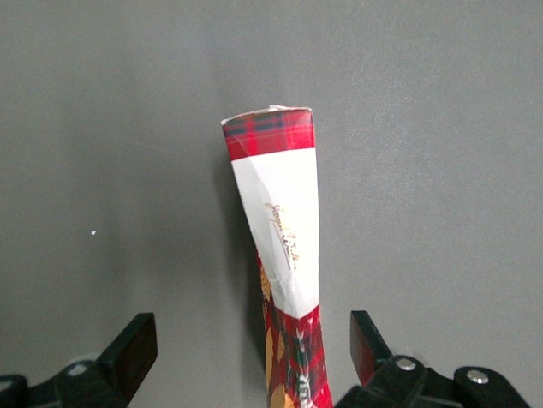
Which of the surface at (499, 13) and the surface at (148, 393) is at the greater distance from the camera?

surface at (148, 393)

The surface at (526, 50) is how far from the camera, in centimeters?

23.9

Can you tell if the surface at (441, 333) is more than 41 cm away from the camera?

No

